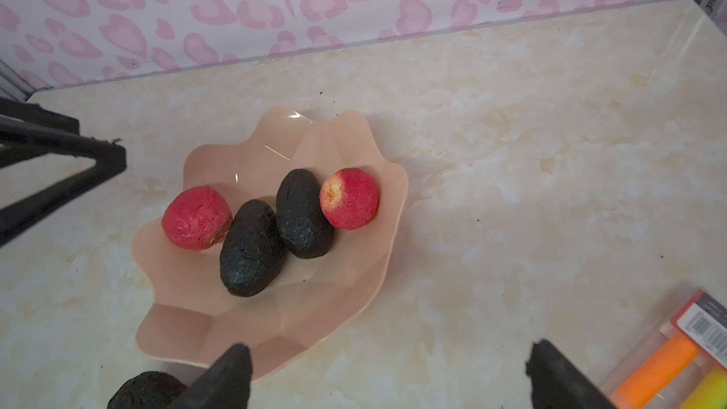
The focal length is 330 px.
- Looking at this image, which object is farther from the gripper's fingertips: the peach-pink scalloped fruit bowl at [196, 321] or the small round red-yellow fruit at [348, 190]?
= peach-pink scalloped fruit bowl
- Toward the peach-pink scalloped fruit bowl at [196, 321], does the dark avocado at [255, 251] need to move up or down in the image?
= down
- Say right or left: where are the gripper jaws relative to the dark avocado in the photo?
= right
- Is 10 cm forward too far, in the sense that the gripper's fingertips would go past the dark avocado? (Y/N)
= N
